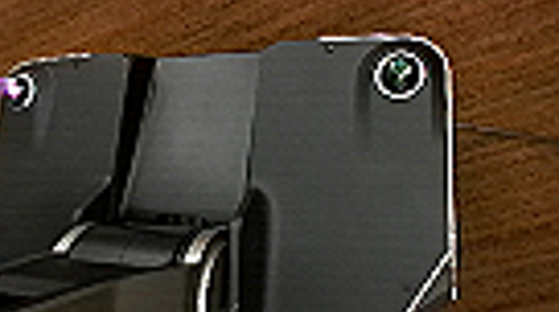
Q: I need to know which of the spot at [306, 22] and the spot at [552, 305] is farther from the camera.
[1] the spot at [306, 22] [2] the spot at [552, 305]
A: [1] the spot at [306, 22]
Q: What's the range from the camera to the spot at [441, 297]?
[1] 24.5 cm [2] 36.7 cm
A: [2] 36.7 cm
Q: depth from camera for the spot at [326, 264]
[1] 21.6 cm [2] 39.7 cm
A: [2] 39.7 cm
